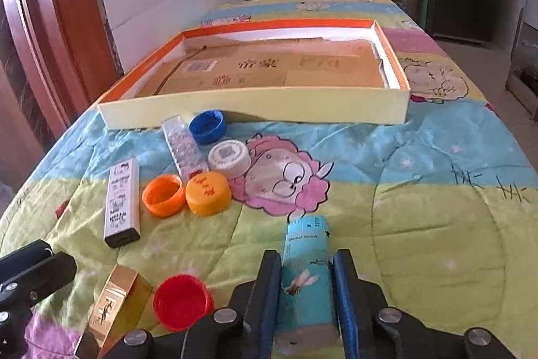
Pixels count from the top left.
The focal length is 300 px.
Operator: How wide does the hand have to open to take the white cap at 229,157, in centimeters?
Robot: 2.9
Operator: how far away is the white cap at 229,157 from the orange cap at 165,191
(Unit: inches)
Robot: 2.0
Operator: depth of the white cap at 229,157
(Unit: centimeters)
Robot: 20.1
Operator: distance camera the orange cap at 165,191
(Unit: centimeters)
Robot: 18.9
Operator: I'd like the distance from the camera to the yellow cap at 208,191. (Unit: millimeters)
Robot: 178
